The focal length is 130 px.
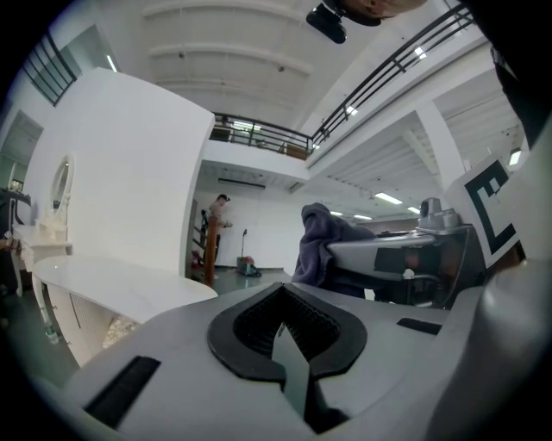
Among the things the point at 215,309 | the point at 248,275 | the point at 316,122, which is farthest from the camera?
the point at 248,275

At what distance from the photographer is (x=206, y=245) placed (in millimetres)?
2148

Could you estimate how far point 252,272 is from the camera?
3087 millimetres

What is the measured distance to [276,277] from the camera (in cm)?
311.3

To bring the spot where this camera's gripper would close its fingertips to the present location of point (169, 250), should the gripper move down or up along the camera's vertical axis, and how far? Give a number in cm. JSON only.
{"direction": "down", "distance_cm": 16.5}

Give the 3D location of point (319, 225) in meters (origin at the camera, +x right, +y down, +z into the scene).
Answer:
(0.045, 0.007, 0.139)

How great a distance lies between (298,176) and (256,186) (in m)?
1.231

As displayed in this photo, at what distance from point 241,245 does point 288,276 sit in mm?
1501

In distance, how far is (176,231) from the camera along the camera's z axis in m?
0.771

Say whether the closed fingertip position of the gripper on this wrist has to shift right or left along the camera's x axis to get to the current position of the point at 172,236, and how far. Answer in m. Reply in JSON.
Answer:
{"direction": "left", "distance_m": 0.738}

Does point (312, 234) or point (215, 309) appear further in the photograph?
point (312, 234)

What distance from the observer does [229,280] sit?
2610mm

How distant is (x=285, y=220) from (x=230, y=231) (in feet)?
5.116

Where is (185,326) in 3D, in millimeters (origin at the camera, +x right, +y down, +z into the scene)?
(-46, 53, 45)

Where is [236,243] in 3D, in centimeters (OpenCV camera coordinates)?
(-110.7, 65.1, 336.6)

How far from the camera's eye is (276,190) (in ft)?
12.413

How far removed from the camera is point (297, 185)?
3.521 m

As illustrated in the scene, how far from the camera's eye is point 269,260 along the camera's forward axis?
141.62 inches

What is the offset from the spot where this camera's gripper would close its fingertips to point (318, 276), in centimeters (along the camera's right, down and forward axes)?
(3.1, 0.1, 0.6)

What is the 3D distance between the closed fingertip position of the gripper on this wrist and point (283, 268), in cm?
384.7

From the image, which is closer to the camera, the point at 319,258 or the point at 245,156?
the point at 319,258

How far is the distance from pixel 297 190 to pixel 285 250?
174.6 centimetres

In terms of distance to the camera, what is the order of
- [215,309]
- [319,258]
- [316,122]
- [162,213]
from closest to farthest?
[215,309] < [319,258] < [162,213] < [316,122]

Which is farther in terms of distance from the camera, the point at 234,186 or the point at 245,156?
the point at 234,186

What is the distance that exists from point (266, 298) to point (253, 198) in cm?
360.0

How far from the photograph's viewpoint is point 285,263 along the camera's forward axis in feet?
12.215

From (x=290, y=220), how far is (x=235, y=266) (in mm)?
2032
